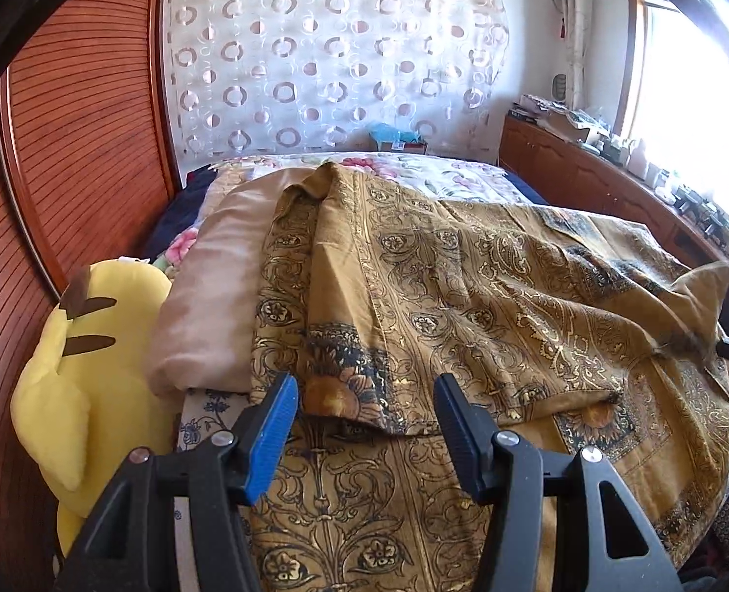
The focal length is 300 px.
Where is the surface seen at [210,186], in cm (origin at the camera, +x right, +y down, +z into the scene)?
(-51.8, -37.3, 87.0)

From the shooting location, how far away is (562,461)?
0.059 meters

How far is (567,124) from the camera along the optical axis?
126.3 cm

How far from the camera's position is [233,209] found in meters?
0.261

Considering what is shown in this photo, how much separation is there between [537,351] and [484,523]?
113 millimetres

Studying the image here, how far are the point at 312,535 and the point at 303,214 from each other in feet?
0.759

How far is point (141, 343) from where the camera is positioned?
311 millimetres

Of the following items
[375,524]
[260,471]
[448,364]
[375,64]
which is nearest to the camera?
[260,471]

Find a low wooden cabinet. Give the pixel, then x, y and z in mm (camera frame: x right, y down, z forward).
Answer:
(590, 174), at (1222, -671, 1190)

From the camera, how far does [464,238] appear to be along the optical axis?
0.238 meters

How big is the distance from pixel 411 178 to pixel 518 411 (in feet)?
3.534

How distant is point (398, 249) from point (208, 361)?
6.11 inches

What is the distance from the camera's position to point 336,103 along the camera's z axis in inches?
63.68

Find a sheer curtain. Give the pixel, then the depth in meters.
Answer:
(330,61), 1.415 meters

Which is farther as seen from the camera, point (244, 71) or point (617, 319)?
point (244, 71)

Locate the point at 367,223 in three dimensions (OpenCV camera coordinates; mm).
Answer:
(3, -59, 240)

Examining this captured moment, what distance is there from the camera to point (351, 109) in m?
1.660

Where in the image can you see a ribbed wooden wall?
(81, 140)

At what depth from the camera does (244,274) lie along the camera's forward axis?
0.664 ft
